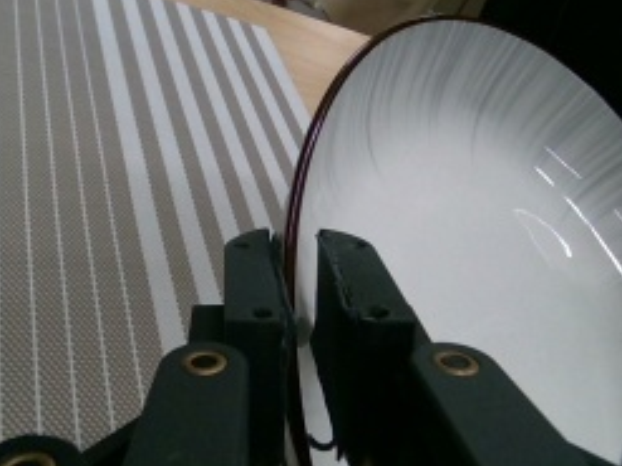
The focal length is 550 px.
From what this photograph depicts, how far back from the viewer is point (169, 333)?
227mm

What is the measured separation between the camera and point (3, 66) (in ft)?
0.913

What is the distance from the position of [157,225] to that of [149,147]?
0.188 feet

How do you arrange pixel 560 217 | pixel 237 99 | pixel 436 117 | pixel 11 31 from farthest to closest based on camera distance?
pixel 237 99 > pixel 11 31 > pixel 560 217 > pixel 436 117

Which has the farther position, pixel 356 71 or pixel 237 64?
pixel 237 64

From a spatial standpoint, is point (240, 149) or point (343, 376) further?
point (240, 149)

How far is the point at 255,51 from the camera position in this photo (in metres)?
0.431

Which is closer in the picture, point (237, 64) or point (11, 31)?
point (11, 31)

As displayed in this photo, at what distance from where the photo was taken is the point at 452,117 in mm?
195

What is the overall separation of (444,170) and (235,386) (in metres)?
0.145

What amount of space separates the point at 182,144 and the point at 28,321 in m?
0.146

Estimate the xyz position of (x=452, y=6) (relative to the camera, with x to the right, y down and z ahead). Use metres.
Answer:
(0.495, -0.809, 2.038)

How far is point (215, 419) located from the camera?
60 mm

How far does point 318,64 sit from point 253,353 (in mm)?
430

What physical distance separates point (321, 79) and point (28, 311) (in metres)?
0.325

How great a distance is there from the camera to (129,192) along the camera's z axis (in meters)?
0.267

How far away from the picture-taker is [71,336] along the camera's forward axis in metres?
0.203

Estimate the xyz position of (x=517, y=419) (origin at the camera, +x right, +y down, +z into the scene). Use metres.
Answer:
(0.023, 0.021, 0.063)

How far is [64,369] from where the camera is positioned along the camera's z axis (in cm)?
19.3

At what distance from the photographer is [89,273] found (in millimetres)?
226

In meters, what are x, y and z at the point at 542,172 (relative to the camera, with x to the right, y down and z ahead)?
(0.084, -0.022, 0.212)

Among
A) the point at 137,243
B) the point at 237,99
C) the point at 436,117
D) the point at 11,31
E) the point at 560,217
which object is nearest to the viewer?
the point at 436,117

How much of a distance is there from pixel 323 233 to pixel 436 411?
1.94 inches
